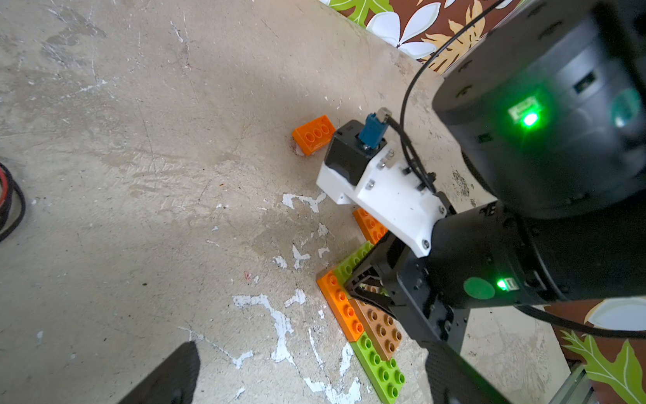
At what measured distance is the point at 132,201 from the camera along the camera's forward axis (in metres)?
0.192

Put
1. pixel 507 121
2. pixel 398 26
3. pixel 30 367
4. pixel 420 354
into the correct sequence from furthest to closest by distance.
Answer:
pixel 398 26
pixel 420 354
pixel 30 367
pixel 507 121

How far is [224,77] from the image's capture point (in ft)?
0.954

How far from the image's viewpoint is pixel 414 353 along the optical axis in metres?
0.297

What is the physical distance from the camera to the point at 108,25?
235 millimetres

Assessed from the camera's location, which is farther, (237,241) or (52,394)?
(237,241)

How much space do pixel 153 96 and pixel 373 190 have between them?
0.692ft

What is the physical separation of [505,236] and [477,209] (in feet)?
0.089

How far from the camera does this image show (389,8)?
1.948ft

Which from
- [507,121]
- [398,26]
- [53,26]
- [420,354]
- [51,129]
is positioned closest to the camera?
[507,121]

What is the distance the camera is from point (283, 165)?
290mm

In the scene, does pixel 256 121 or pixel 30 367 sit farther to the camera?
pixel 256 121

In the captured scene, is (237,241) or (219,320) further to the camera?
(237,241)

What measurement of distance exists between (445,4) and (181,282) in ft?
2.461

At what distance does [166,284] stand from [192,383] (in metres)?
0.118

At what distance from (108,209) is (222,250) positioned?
3.28 inches

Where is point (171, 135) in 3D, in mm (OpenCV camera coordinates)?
(-134, -55, 229)

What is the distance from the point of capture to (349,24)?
0.536 meters

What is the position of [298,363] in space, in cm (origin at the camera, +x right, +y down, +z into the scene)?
(-2.1, 12.8, 21.7)

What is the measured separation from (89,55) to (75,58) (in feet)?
0.036

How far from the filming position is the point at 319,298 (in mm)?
252

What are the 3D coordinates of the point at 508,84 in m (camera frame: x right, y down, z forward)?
(0.062, -0.036, 0.089)

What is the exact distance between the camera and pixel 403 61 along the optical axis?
62.8 cm
